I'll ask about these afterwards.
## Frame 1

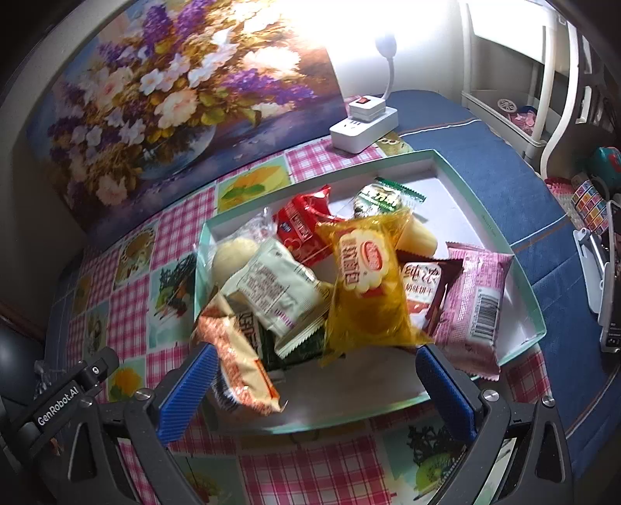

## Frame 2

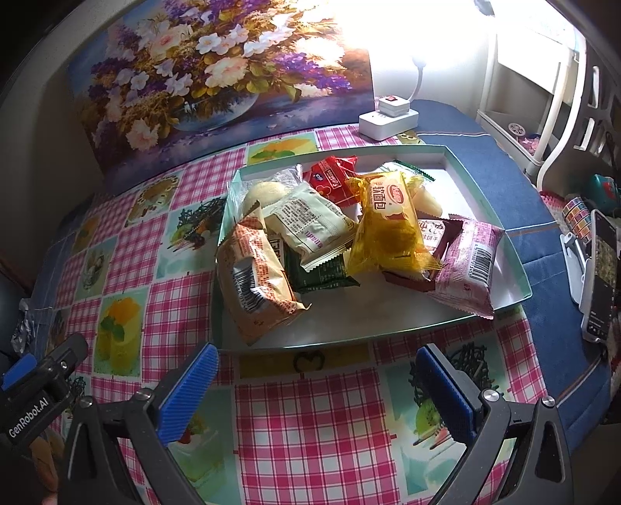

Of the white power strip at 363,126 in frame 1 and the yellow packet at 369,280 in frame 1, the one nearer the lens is the yellow packet.
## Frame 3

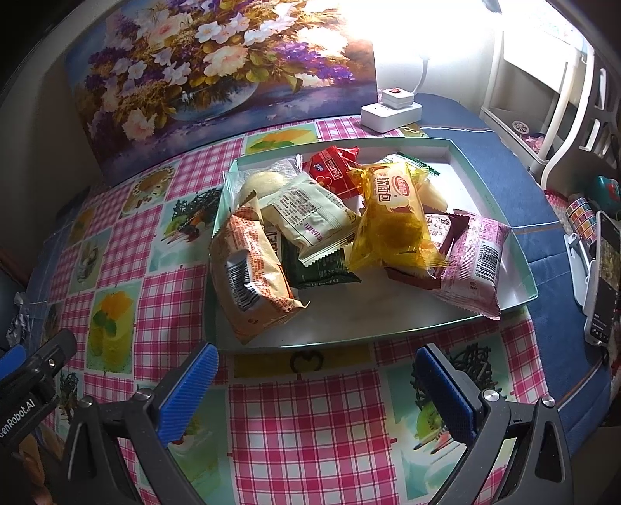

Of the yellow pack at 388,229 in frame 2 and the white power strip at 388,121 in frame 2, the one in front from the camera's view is the yellow pack.
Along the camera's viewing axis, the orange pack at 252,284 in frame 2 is 15.4 cm out.
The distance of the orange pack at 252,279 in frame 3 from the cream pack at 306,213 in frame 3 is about 7.2 cm.
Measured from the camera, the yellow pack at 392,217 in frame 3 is 14.5 cm away.
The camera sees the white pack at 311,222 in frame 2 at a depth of 19.4 cm.
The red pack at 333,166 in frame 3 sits 21.2 cm from the camera.
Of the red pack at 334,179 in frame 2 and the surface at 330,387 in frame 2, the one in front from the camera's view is the surface at 330,387 in frame 2.
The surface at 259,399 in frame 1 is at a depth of 13.0 cm.
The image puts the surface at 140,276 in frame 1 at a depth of 29.9 cm.
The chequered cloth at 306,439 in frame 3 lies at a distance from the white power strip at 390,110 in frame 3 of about 41.8 cm.
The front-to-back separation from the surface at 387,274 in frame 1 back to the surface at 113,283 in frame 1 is 18.7 cm.
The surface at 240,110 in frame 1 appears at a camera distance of 27.9 cm.
